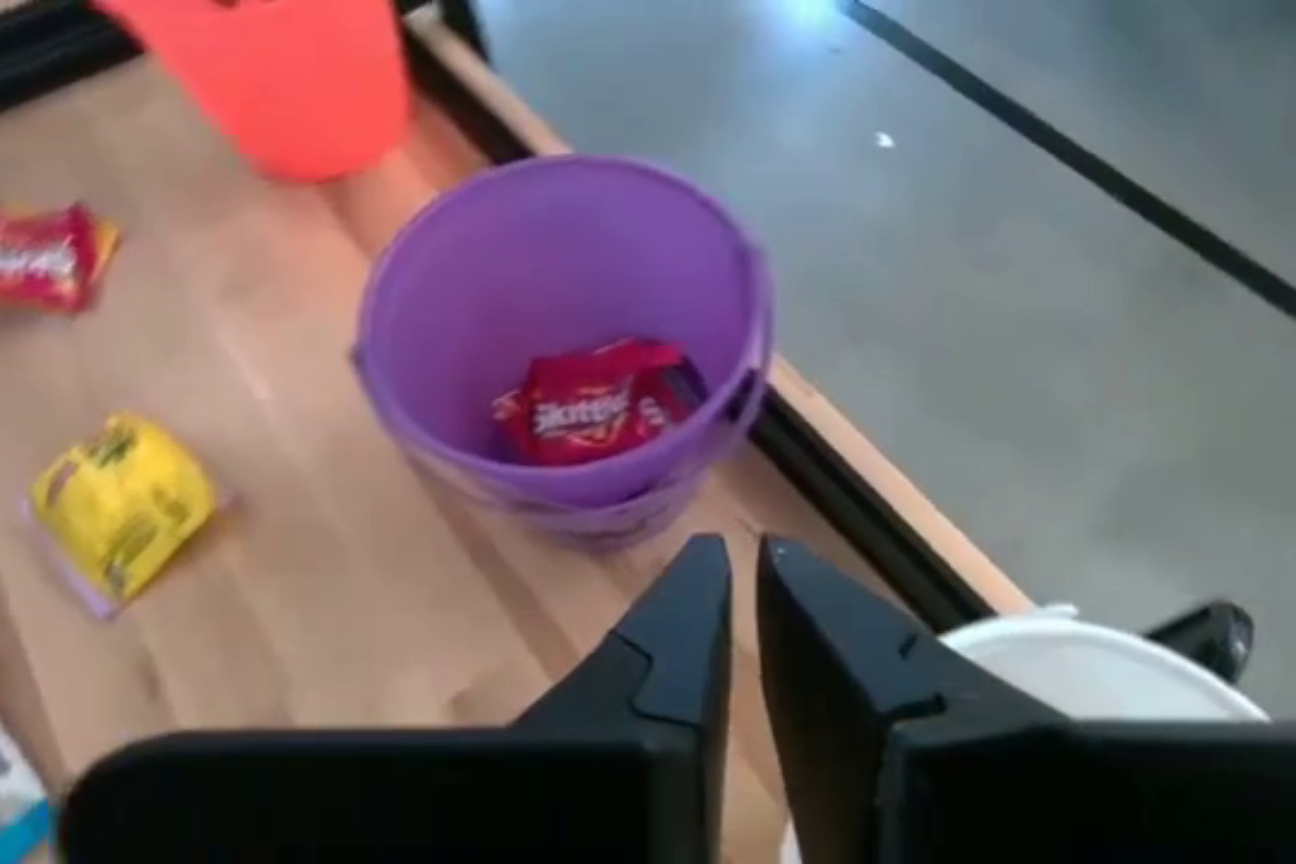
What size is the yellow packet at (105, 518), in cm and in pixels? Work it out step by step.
Physical size: about 7.1 cm
Opposite edges: (63, 561), (178, 446)
Apparent size = sqrt((178 - 63)^2 + (561 - 446)^2) = 163 px
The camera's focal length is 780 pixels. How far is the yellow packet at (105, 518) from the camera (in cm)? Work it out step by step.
Distance = focal length * physical size / apparent size = 780 * 7.1 / 163 = 34.0 cm
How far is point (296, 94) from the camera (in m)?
0.422
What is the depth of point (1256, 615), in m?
1.182
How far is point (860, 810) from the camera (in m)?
0.065
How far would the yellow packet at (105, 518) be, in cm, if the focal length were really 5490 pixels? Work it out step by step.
Distance = focal length * physical size / apparent size = 5490 * 7.1 / 163 = 239.1 cm
